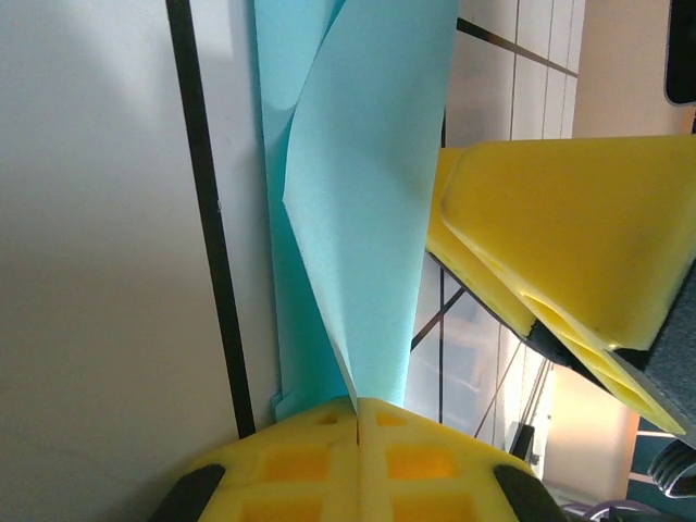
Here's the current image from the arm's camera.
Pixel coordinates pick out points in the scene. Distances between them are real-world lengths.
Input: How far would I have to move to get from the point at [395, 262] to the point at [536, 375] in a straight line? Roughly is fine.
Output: About 42cm, straight-line.
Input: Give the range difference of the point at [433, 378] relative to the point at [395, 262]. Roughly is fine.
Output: 7cm behind.
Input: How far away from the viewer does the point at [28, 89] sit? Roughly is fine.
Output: About 4cm.
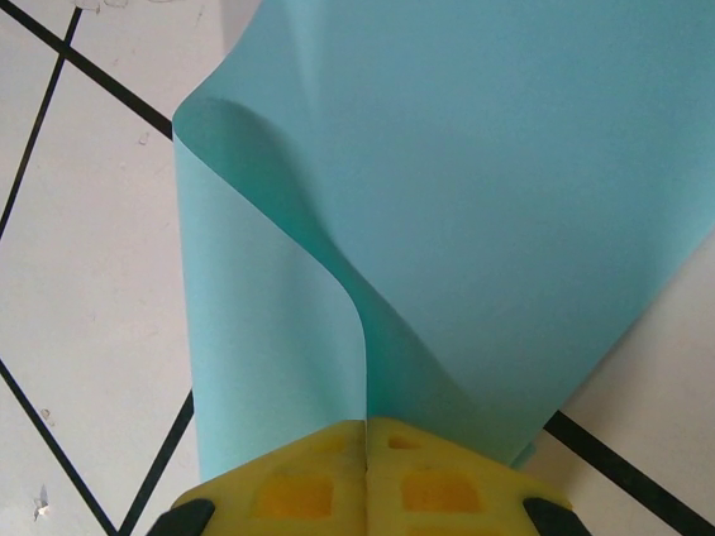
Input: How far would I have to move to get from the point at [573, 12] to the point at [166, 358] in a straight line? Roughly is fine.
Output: About 11cm, straight-line.
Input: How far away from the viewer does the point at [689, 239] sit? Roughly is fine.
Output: About 7cm.
